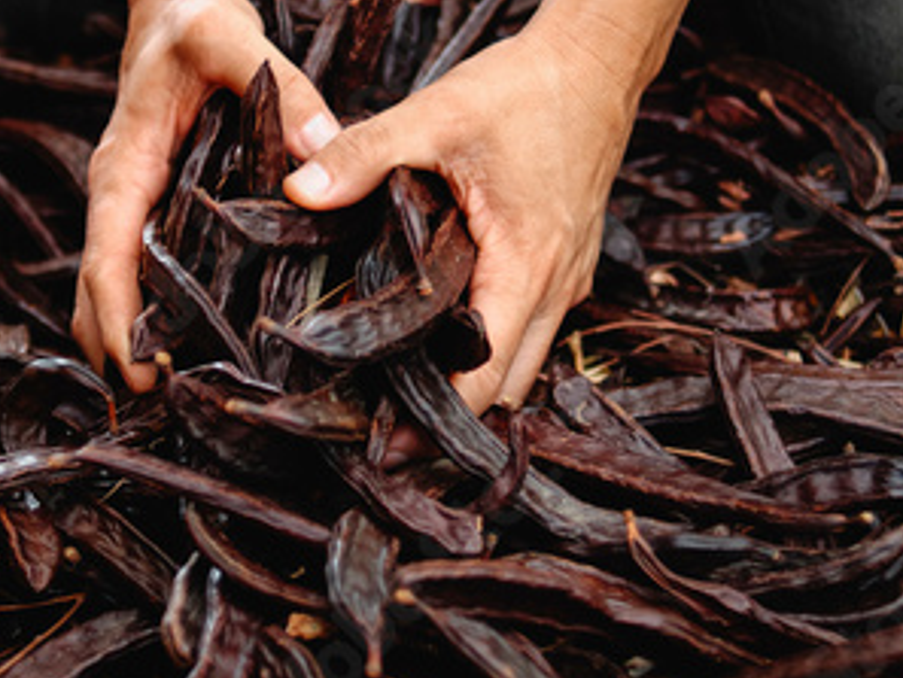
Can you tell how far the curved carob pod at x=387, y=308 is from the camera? 65.0 centimetres
